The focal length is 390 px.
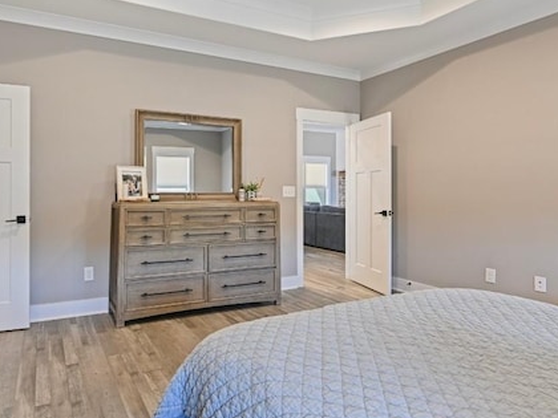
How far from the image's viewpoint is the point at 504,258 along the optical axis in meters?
3.72

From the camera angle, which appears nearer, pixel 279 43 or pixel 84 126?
pixel 84 126

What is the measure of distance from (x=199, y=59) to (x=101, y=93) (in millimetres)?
1061

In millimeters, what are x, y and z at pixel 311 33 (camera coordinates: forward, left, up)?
(3910, -304, 1741)

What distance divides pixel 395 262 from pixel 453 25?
2439 mm

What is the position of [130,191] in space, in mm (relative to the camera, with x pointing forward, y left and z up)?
(3405, 1343, 156)

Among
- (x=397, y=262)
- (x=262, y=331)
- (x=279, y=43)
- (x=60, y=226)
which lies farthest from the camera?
(x=397, y=262)

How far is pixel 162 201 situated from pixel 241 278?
1.04 metres

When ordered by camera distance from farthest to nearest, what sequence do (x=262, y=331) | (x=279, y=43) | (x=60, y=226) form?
1. (x=279, y=43)
2. (x=60, y=226)
3. (x=262, y=331)

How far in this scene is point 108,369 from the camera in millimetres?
2388

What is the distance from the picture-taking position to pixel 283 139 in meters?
4.46

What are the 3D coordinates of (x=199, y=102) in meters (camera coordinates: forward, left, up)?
(3.87, 0.81, 1.08)

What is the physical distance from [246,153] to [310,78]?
1240 millimetres

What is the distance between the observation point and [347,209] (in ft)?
16.6

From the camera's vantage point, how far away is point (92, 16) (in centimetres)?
311

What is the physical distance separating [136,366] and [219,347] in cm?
153

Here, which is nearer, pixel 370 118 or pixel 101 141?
pixel 101 141

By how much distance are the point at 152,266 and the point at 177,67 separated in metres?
1.94

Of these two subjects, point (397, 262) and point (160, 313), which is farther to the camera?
point (397, 262)

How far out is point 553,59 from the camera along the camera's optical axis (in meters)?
3.35

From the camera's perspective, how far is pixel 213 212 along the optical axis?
11.5ft

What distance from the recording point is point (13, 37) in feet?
9.61

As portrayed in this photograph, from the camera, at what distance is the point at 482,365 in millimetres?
1122
